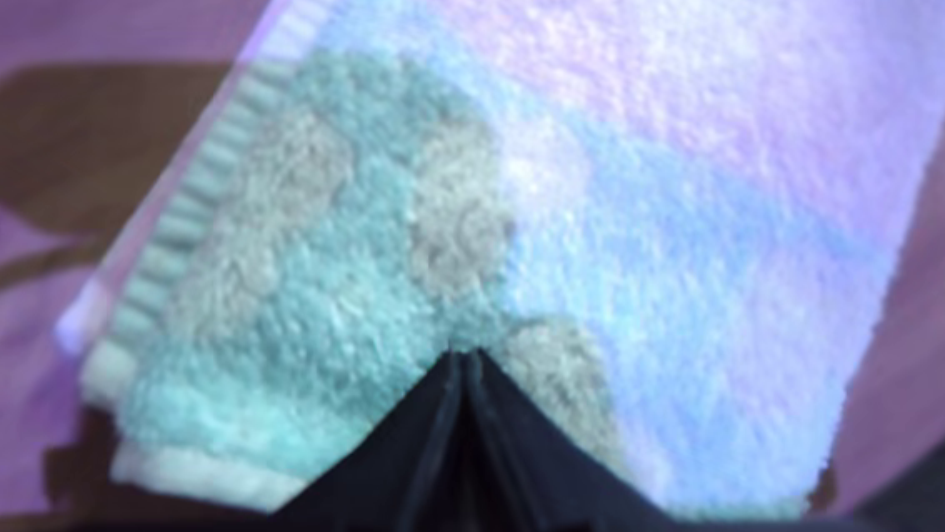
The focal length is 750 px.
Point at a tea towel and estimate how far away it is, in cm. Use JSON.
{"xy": [594, 102], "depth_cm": 13.8}
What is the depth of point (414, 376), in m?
0.122
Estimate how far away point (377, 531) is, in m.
0.069
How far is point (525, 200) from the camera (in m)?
0.133
